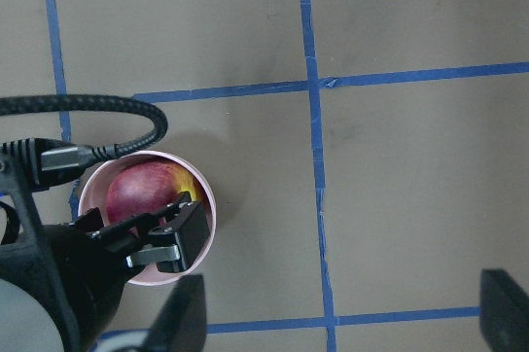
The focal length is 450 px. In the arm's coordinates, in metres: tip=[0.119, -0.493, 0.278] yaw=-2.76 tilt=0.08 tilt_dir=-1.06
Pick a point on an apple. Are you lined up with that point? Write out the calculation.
Apple: at (152, 184)
Where the gripper would land: (324, 173)
Gap right in the picture ≈ -0.143 m
Gap up in the picture ≈ 0.003 m
Picture right, in the arm's axes = (cos(yaw), sin(yaw)) = (cos(-2.76), sin(-2.76)) = (-0.928, -0.372)
Picture up, in the arm's axes = (-sin(yaw), cos(yaw)) = (0.372, -0.928)
Move = gap right · picture right + gap up · picture up = -0.143 · (-0.928, -0.372) + 0.003 · (0.372, -0.928) = (0.134, 0.050) m
New position = tip + move = (0.119, -0.493) + (0.134, 0.050) = (0.253, -0.443) m
Length of the move = √(0.134² + 0.050²) = 0.143 m
Lined up (within 0.02 m)? 0.143 ≥ 0.02, so no
